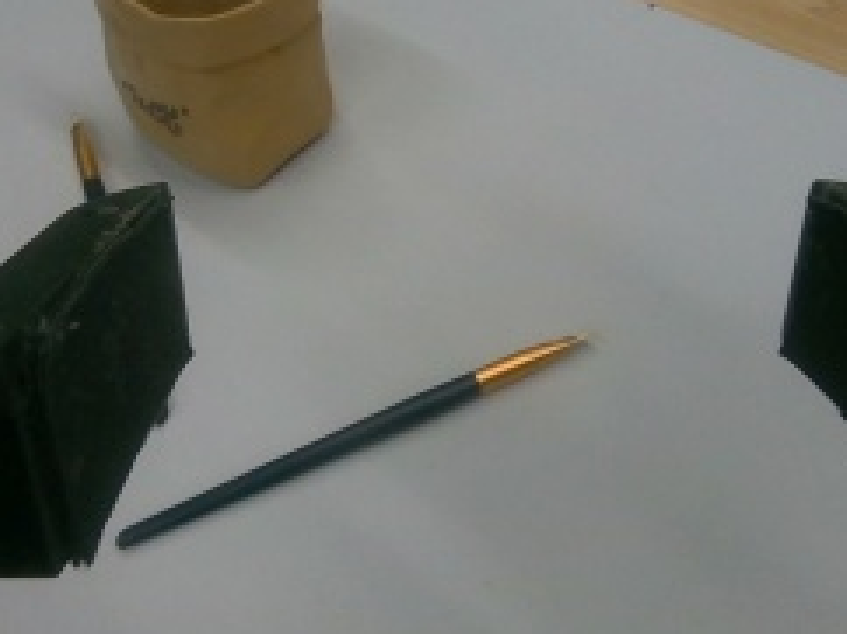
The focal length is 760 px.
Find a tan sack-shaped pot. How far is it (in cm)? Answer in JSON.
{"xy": [215, 47], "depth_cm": 24.0}
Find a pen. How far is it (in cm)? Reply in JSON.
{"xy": [512, 366], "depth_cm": 23.5}
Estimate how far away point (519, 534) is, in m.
0.208
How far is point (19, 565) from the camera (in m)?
0.071
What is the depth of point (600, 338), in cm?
24.8
